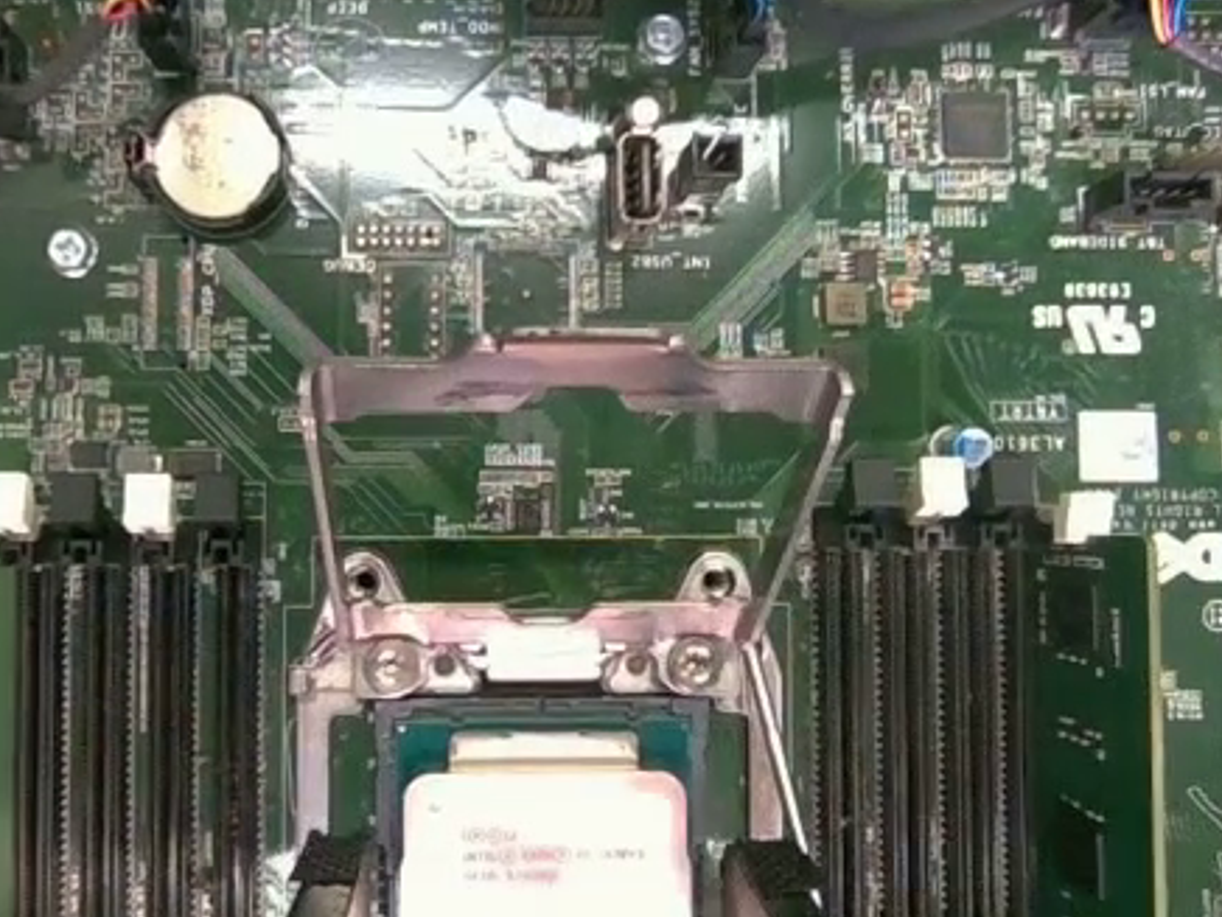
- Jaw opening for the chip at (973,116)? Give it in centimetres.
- 1.2 cm.
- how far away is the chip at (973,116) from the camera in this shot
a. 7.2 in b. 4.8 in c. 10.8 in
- a. 7.2 in
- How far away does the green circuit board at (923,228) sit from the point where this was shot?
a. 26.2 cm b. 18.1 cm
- b. 18.1 cm
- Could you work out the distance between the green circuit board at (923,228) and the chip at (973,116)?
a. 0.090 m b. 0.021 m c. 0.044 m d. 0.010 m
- b. 0.021 m
